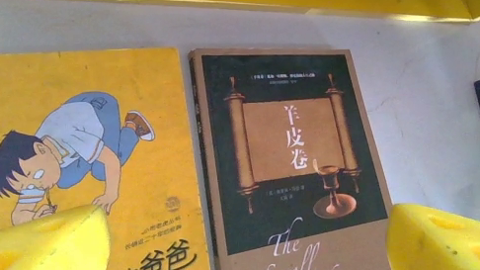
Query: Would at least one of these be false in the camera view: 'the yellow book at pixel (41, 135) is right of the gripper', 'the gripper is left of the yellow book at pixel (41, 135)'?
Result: Yes
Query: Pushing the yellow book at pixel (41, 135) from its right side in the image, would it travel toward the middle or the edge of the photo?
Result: The edge
